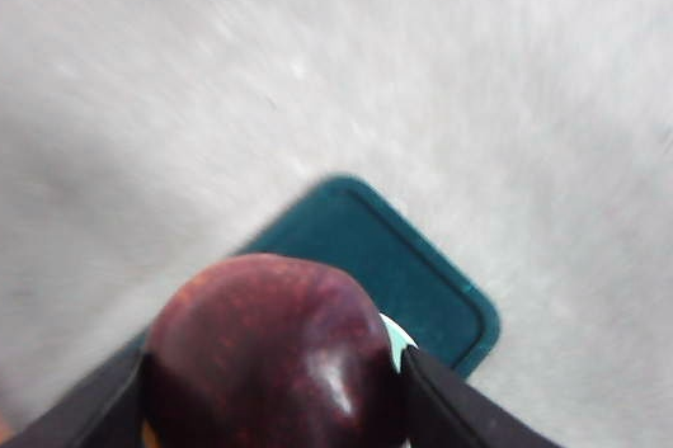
Distance from the claw tips to the dark tray located at (368, 237) is estimated at 11.8 in.
From the end effector fingertips to the plum located at (272, 391) it is 0.8 in.
